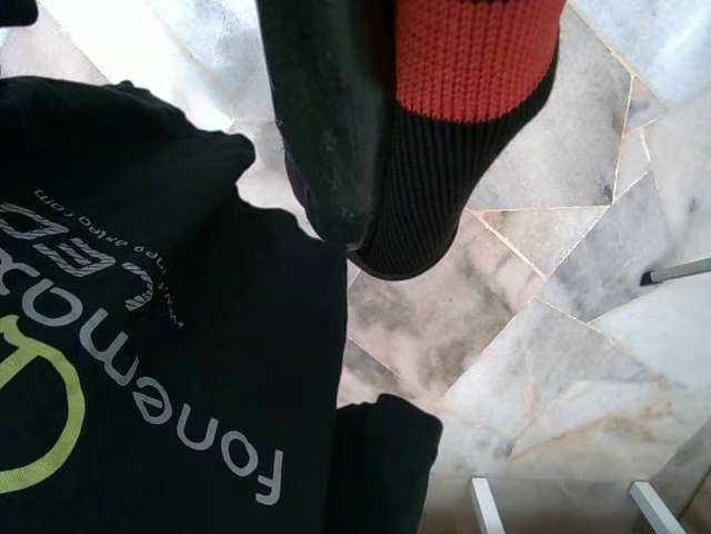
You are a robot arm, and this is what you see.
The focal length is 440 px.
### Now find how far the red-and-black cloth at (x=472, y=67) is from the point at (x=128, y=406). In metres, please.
0.192

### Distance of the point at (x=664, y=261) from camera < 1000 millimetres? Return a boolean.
True

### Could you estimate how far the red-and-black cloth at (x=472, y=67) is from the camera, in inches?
2.4

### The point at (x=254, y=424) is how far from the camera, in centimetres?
24.8

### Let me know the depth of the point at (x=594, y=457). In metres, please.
1.031

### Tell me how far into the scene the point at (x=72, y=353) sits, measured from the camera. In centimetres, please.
17.8

